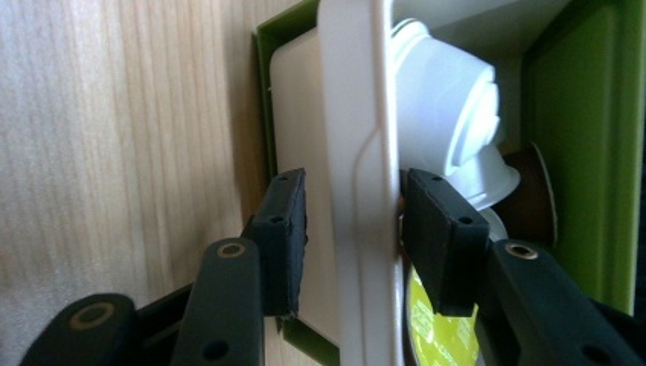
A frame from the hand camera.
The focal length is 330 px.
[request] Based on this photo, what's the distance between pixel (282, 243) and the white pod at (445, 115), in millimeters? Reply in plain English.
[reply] Pixel (282, 243) and the white pod at (445, 115) are 77 mm apart.
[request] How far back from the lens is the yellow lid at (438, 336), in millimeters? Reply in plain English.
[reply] In camera coordinates, the yellow lid at (438, 336) has a depth of 99 mm.
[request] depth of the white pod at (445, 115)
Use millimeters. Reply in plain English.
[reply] In this image, the depth of the white pod at (445, 115) is roughly 115 mm.
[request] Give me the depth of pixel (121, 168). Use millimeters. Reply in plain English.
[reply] Seen from the camera, pixel (121, 168) lies at a depth of 85 mm.
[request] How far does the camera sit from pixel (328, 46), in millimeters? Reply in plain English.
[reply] Pixel (328, 46) has a depth from the camera of 84 mm.
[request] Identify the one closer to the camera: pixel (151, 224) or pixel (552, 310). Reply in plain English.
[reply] Measured from the camera, the closer of pixel (151, 224) and pixel (552, 310) is pixel (552, 310).
